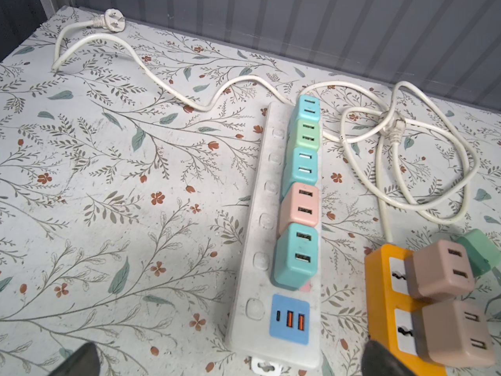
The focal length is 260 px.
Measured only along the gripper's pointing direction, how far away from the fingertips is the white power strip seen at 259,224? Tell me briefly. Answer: It's 17.1 cm.
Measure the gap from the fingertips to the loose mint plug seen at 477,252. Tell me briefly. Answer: Around 34.1 cm, I'd say.
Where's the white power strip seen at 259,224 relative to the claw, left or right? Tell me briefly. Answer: The answer is right.
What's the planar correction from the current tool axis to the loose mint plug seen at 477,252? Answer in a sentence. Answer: It's 27.7 cm right and 8.8 cm down in the gripper's frame.
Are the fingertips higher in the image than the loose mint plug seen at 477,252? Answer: No.
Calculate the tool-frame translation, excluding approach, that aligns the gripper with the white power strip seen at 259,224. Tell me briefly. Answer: Move 3.2 cm right and 5.0 cm down.
